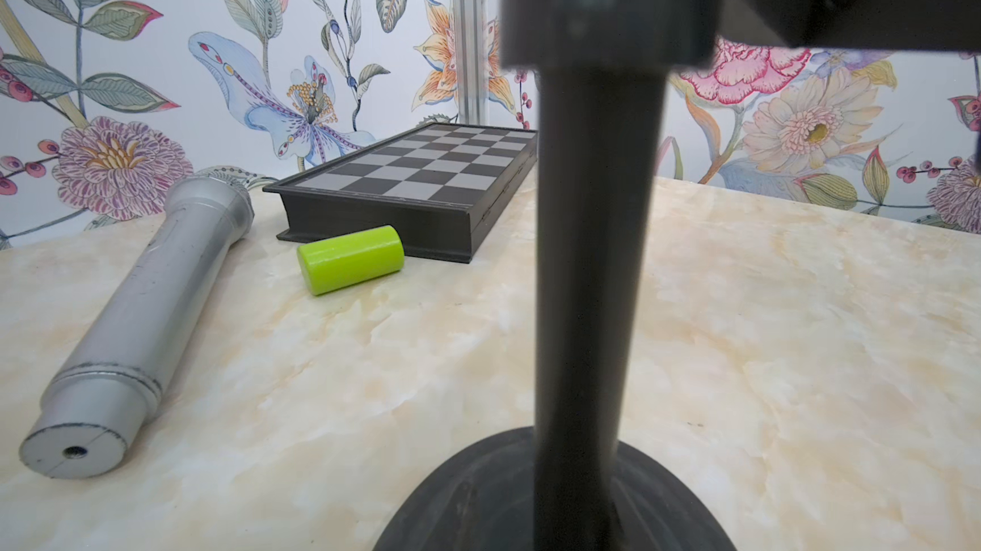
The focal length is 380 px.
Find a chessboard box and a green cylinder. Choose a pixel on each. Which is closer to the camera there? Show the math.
Chessboard box: pixel (444, 228), depth ~ 27.5 cm
Green cylinder: pixel (342, 261), depth ~ 23.1 cm
Compare the depths: 23.1 < 27.5
Closer to the camera: green cylinder
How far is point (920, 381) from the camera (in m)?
0.201
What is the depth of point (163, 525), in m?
0.126
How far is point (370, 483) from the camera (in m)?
0.141
